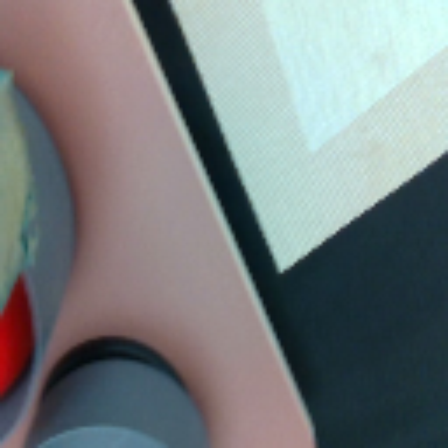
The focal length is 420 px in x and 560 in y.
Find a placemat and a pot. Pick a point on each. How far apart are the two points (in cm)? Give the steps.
Placemat: at (334, 89), depth ≈ 23.2 cm
Pot: at (113, 393), depth ≈ 24.3 cm
Difference in the image plane ≈ 17.6 cm
Depth difference = 24.3 − 23.2 = 1.1 cm
Straight-line distance = √(difference in the image plane² + depth difference²) = √(17.6² + 1.1²) = 17.6 cm
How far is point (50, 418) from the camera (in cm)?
24.1
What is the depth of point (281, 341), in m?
0.286
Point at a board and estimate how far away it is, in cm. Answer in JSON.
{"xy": [176, 211], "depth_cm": 25.3}
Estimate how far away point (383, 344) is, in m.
0.285
